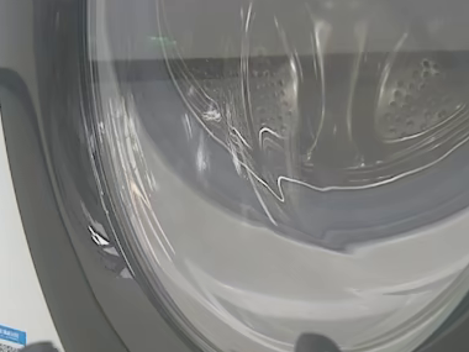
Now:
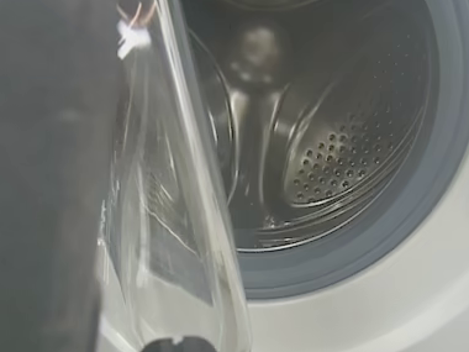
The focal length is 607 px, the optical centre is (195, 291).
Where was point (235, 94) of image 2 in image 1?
[317, 25]
